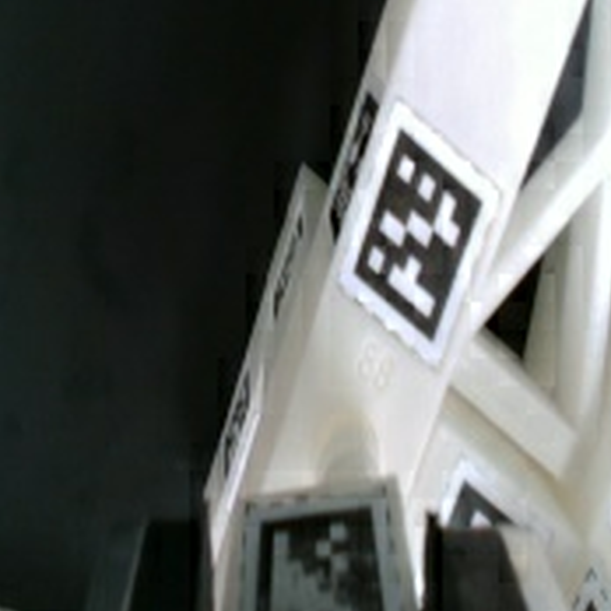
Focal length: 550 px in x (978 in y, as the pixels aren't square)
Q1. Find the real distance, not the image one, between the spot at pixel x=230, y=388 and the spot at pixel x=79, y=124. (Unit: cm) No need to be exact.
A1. 8

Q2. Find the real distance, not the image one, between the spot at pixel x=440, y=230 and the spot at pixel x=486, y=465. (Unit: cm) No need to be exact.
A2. 4

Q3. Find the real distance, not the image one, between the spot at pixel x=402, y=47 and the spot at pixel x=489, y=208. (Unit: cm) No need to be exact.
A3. 3

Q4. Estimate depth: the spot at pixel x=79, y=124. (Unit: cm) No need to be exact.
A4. 21

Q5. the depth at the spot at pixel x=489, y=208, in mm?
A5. 122

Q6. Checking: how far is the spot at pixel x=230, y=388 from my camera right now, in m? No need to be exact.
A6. 0.23

